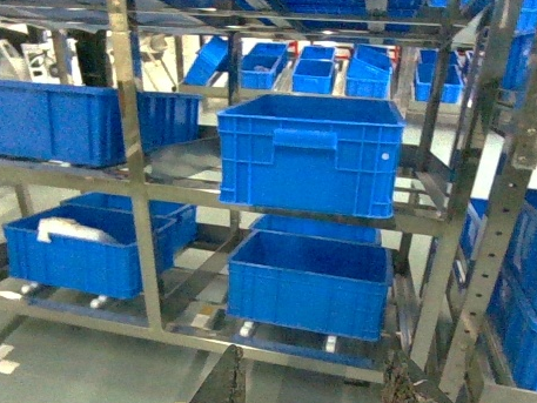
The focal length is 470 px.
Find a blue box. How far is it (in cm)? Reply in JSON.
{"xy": [335, 146], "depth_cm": 77.0}
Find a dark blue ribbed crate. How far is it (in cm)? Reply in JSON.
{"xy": [181, 213], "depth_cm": 167.7}
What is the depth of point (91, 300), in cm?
142.5
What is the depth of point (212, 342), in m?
1.210
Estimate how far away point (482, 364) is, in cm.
101.2
